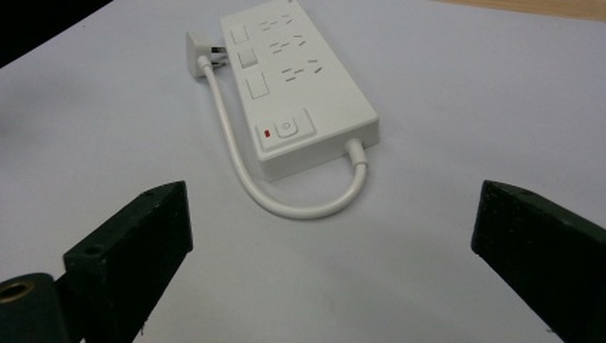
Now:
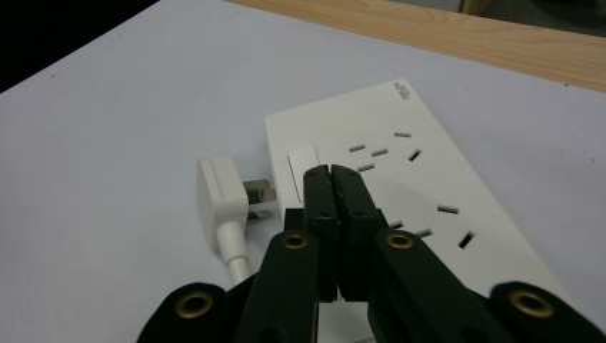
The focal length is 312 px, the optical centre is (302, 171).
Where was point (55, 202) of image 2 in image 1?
[105, 80]
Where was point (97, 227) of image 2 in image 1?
[133, 84]
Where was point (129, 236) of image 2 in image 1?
[151, 84]
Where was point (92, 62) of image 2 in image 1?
[108, 16]
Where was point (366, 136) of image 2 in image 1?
[268, 18]
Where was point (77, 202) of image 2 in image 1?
[119, 77]
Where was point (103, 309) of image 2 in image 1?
[143, 108]
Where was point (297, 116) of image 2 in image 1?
[236, 16]
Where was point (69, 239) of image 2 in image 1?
[118, 91]
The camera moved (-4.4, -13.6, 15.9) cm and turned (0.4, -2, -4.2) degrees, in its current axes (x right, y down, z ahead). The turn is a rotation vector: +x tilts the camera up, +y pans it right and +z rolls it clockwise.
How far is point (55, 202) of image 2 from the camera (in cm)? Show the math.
Match in image 1: (105, 80)
Lens distortion: small
With the camera's turn undone = (105, 80) rotated by (-0.4, 2, 4.2) degrees = (127, 71)
Disparity in y = 71 - 202 = -131 px
Pixels from centre = 71 - 171 = -100 px
Depth = (focal length * move down - pixels from centre * move ahead) / disparity = (312 * (-13.6) - (-100) * 15.9) / (-131) = (-4243.2 - (-1590)) / (-131) = -2653.2 / (-131) = 20.3 cm
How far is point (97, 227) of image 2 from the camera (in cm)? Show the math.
Match in image 1: (133, 84)
Lens distortion: small
With the camera's turn undone = (133, 84) rotated by (-0.4, 2, 4.2) degrees = (154, 76)
Disparity in y = 76 - 227 = -151 px
Pixels from centre = 76 - 171 = -95 px
Depth = (focal length * move down - pixels from centre * move ahead) / disparity = (312 * (-13.6) - (-95) * 15.9) / (-151) = (-4243.2 - (-1510.5)) / (-151) = -2732.7 / (-151) = 18.1 cm
